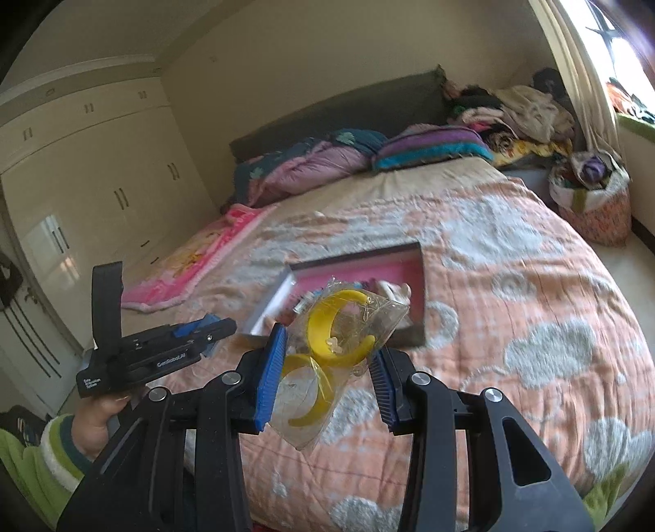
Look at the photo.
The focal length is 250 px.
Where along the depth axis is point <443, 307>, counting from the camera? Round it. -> 0.34 m
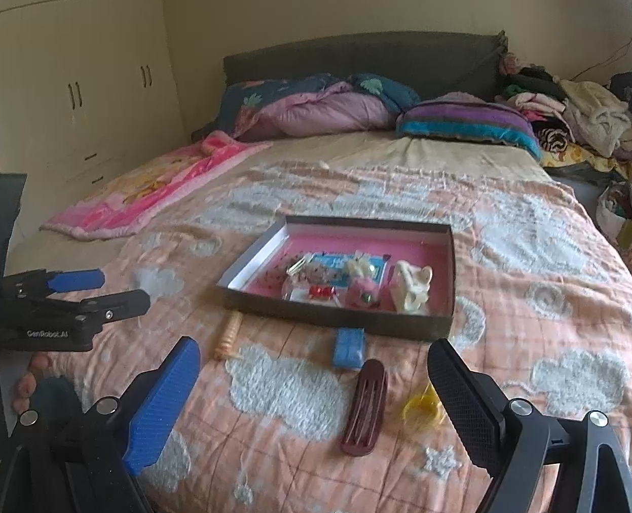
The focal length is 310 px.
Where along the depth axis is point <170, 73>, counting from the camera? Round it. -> 2.45 m
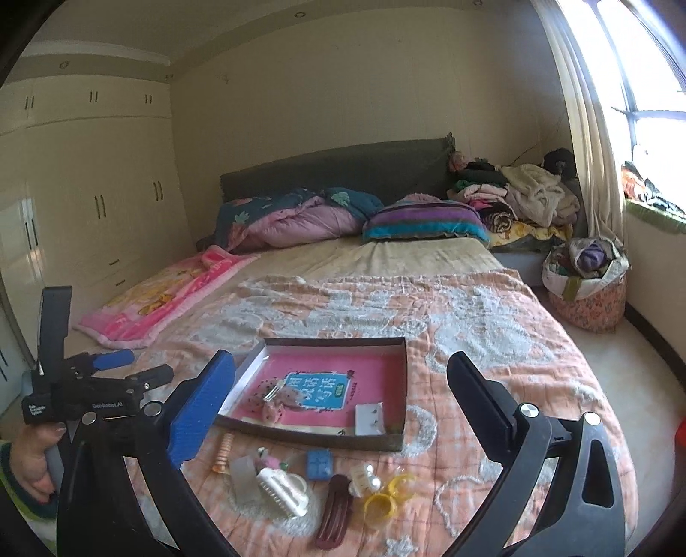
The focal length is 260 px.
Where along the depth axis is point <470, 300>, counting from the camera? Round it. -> 0.63 m
